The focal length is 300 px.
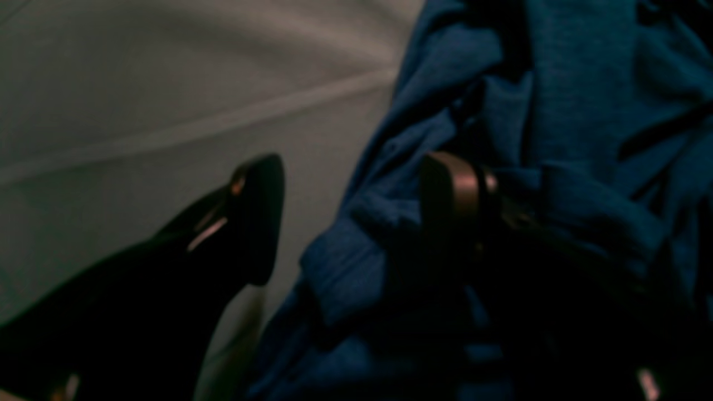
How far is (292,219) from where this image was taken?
0.513ft

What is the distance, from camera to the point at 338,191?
15.7cm

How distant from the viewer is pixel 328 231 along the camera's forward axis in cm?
13.1

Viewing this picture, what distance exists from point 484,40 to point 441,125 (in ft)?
0.173

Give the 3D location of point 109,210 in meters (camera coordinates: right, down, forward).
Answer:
(-0.138, 0.004, 0.163)

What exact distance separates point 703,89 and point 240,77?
9.48 inches

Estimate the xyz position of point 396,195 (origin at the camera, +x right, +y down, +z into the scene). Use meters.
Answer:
(0.016, -0.004, 0.145)

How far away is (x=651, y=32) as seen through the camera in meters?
0.156

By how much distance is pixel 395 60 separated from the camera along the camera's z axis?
0.537 ft

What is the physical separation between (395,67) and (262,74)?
7.2cm

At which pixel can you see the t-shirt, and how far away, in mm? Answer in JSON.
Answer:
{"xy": [557, 83], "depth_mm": 140}

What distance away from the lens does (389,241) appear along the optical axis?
0.125 meters

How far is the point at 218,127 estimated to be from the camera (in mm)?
164

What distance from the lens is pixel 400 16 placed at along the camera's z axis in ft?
0.546

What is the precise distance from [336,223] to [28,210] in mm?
180
